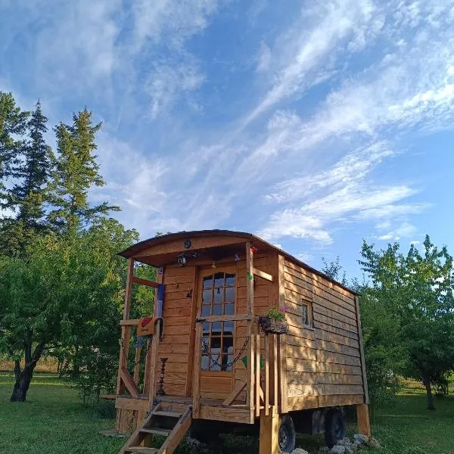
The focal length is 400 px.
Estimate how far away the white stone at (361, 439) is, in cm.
963.3
